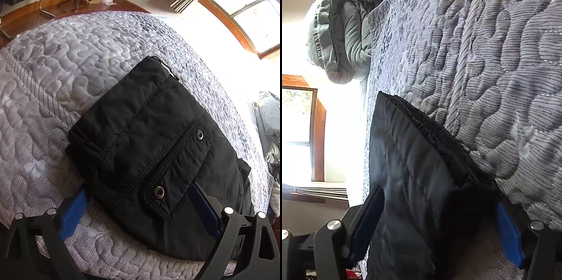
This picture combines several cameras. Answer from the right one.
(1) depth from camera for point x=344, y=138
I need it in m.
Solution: 2.201 m
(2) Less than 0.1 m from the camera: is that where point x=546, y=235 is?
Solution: Yes
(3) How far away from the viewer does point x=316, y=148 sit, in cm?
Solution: 214.0 cm
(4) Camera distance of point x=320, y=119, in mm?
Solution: 2041 mm
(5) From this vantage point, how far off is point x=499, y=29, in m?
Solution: 0.103 m
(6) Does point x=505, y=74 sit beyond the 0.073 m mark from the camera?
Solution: Yes
